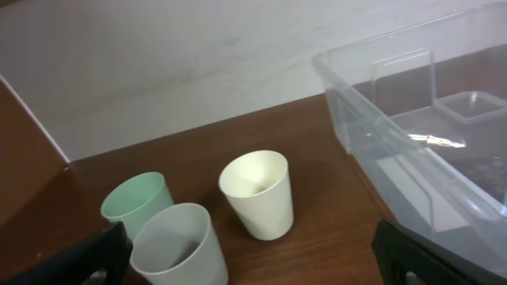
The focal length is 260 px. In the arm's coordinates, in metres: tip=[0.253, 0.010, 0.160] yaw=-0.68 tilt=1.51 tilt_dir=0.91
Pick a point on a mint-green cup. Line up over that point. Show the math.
Mint-green cup: pixel (122, 205)
Spot straight below the gripper: below the image
Error right in the image ≈ -0.203 m
Error up in the image ≈ 0.179 m
Image right, in the arm's axes = (cos(yaw), sin(yaw)) = (cos(-0.68), sin(-0.68)) = (0.778, -0.629)
Image up, in the arm's axes = (-sin(yaw), cos(yaw)) = (0.629, 0.778)
Move = error right × image right + error up × image up = -0.203 × (0.778, -0.629) + 0.179 × (0.629, 0.778) = (-0.045, 0.267) m
Target = tip + move = (0.253, 0.010) + (-0.045, 0.267) = (0.208, 0.277) m
Length of the move = √((-0.045)² + 0.267²) = 0.271 m
Lined up before moving (within 0.02 m)? 0.271 ≥ 0.02, so no
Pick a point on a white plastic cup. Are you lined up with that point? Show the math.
White plastic cup: pixel (254, 181)
Spot straight below the gripper: below the image
Error right in the image ≈ -0.032 m
Error up in the image ≈ 0.192 m
Image right, in the arm's axes = (cos(yaw), sin(yaw)) = (cos(-0.68), sin(-0.68)) = (0.778, -0.629)
Image up, in the arm's axes = (-sin(yaw), cos(yaw)) = (0.629, 0.778)
Move = error right × image right + error up × image up = -0.032 × (0.778, -0.629) + 0.192 × (0.629, 0.778) = (0.096, 0.170) m
Target = tip + move = (0.253, 0.010) + (0.096, 0.170) = (0.349, 0.180) m
Length of the move = √(0.096² + 0.170²) = 0.195 m
Lined up (within 0.02 m)? 0.195 ≥ 0.02, so no
